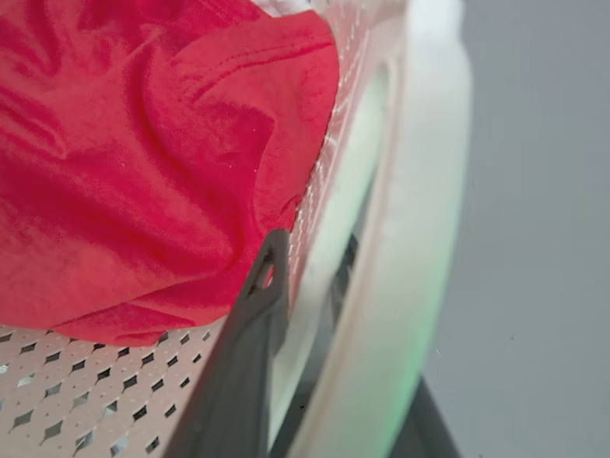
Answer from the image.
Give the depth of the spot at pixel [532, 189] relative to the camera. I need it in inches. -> Around 14.2 inches.
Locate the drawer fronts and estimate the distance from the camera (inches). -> I don't see the drawer fronts anywhere in the frame.
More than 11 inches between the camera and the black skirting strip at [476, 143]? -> I don't see a black skirting strip.
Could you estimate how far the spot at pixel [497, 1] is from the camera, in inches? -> Around 13.9 inches.
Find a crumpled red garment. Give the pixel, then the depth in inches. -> [79, 136], 7.6 inches
